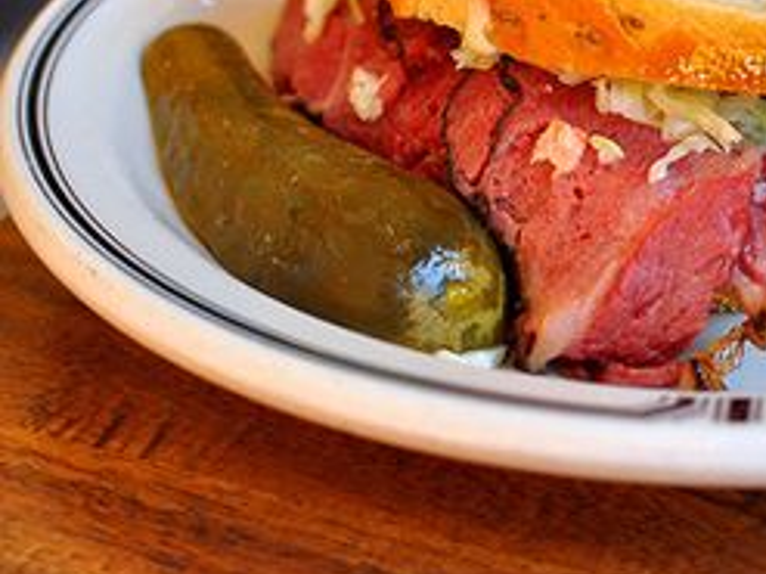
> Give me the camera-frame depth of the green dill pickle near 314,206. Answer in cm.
41.7
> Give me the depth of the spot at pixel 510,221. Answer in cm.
43.0
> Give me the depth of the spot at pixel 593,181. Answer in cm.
42.6
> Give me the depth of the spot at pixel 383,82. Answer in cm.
46.6
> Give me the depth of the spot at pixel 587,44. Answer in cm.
42.8
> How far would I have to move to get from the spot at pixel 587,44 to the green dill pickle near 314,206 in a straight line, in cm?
4.7
